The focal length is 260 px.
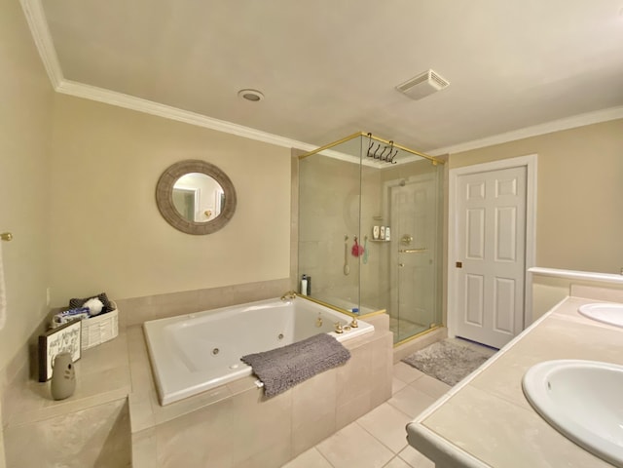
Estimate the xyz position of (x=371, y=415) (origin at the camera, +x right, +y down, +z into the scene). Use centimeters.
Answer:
(44, 133, 191)

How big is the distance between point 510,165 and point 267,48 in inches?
106

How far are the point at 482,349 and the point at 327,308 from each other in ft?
6.26

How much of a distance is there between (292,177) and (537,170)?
249cm

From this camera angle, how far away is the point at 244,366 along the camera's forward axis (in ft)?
4.91

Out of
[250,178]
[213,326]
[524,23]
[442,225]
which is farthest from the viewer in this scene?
[442,225]

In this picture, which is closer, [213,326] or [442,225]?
[213,326]

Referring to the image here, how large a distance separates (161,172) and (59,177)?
2.06ft

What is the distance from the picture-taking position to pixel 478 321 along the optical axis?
3.04 m

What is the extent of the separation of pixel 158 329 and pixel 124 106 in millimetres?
1737

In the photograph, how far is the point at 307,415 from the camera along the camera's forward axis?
5.16ft

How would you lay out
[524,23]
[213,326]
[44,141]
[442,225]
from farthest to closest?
[442,225]
[213,326]
[44,141]
[524,23]

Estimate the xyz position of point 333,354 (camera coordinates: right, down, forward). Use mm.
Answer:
(143, 783, 1697)

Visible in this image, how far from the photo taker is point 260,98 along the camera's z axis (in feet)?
6.64

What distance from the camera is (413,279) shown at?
133 inches

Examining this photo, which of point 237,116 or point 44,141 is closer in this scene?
point 44,141

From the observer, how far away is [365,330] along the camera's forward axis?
202 centimetres

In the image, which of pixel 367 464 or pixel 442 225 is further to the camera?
pixel 442 225

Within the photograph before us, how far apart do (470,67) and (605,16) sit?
563 mm

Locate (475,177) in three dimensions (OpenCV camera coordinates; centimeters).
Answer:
(192, -65, 304)

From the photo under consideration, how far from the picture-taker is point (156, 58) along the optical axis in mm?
1571

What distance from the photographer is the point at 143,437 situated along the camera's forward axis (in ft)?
3.60

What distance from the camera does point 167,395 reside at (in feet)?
4.04
